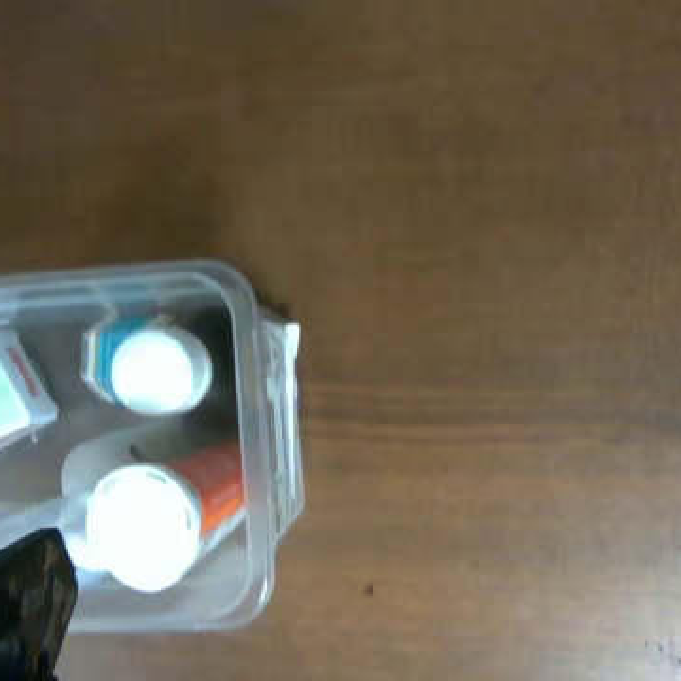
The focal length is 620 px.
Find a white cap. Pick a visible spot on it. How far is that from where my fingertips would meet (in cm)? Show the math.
Where the fingertips would meet: at (365, 563), depth ~ 9.5 cm
White cap: at (159, 369), depth ~ 20.5 cm
Forward = object depth - fingertip depth = 20.5 - 9.5 = 11.0 cm
Right of the fingertips ~ -6.9 cm
Down from the fingertips ~ -2.4 cm
Distance = sqrt(forward**2 + right**2 + down**2) = sqrt(11.0**2 + (-6.9)**2 + (-2.4)**2) = 13.2 cm
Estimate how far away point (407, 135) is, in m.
0.31
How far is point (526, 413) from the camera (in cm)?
30.0
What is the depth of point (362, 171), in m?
0.32
